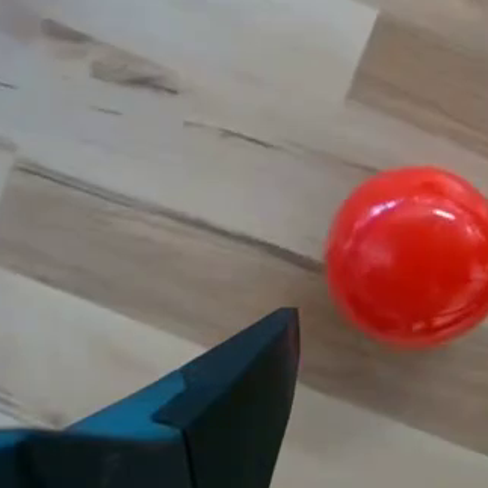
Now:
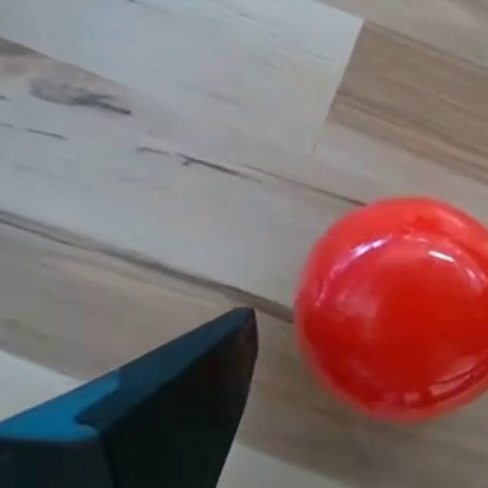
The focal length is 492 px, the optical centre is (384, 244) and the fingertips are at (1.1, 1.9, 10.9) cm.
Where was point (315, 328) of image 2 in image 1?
[341, 273]
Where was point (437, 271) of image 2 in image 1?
[440, 227]
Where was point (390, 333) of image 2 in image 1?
[401, 277]
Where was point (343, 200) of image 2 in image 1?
[361, 168]
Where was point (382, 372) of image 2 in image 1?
[396, 308]
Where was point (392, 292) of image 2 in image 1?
[404, 244]
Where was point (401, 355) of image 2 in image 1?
[410, 294]
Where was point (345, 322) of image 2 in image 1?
[365, 268]
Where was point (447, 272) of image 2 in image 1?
[449, 228]
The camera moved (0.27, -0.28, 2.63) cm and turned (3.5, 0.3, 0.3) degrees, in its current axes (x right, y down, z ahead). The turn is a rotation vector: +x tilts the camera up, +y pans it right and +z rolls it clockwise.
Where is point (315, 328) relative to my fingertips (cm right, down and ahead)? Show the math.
In image 1: (341, 273)
Lens distortion: small
With the camera's turn undone = (341, 273) rotated by (-3.5, -0.3, -0.3) degrees = (338, 304)
Disparity in y = 304 - 328 = -24 px
Pixels from centre = 304 - 244 = 60 px
Depth = (focal length * move down - pixels from centre * move ahead) / disparity = (492 * (-0.28) - 60 * 2.63) / (-24) = (-137.76 - 157.8) / (-24) = -295.56 / (-24) = 12.3 cm
Right of the camera = (x - centre x) * depth / focal length = (315 - 384) * 12.3 / 492 = -1.7 cm
Down from the camera = (y - centre y) * depth / focal length = (328 - 244) * 12.3 / 492 = 2.1 cm
Offset = (right, down, depth) - fingertips = (-1.7, 2.1, 12.3) - (1.1, 1.9, 10.9) = (-2.8, 0.2, 1.4) cm
Would the fingertips close on that exact spot? maybe
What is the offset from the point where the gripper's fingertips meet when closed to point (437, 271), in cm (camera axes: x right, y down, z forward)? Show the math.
In image 1: (440, 227)
Lens distortion: small
With the camera's turn undone = (440, 227) rotated by (-3.5, -0.3, -0.3) degrees = (437, 257)
Disparity in y = 257 - 271 = -14 px
Pixels from centre = 257 - 244 = 13 px
Depth = (focal length * move down - pixels from centre * move ahead) / disparity = (492 * (-0.28) - 13 * 2.63) / (-14) = (-137.76 - 34.19) / (-14) = -171.95 / (-14) = 12.3 cm
Right of the camera = (x - centre x) * depth / focal length = (437 - 384) * 12.3 / 492 = 1.3 cm
Down from the camera = (y - centre y) * depth / focal length = (271 - 244) * 12.3 / 492 = 0.7 cm
Offset = (right, down, depth) - fingertips = (1.3, 0.7, 12.3) - (1.1, 1.9, 10.9) = (0.2, -1.2, 1.4) cm
Would the fingertips close on that exact spot? no
